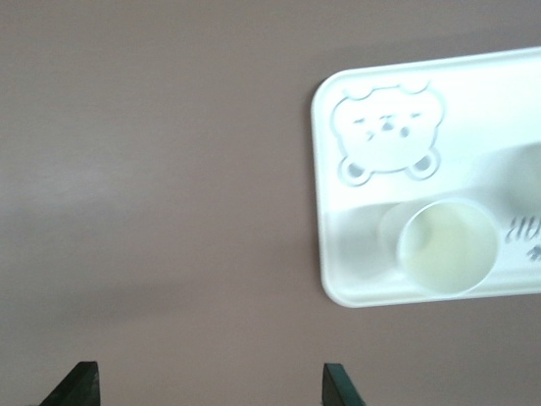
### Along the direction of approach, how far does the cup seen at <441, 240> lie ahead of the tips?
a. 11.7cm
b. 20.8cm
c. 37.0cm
b. 20.8cm

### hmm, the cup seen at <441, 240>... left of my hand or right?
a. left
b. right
b. right

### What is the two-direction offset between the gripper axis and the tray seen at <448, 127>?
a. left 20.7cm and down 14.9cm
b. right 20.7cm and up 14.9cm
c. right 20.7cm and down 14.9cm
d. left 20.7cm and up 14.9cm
b. right 20.7cm and up 14.9cm

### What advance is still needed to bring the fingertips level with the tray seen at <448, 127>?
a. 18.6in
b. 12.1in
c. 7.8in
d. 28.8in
c. 7.8in

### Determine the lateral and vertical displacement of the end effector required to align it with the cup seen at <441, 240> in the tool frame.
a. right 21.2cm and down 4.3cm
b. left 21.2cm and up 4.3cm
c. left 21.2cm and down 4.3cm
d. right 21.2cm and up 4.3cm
d. right 21.2cm and up 4.3cm

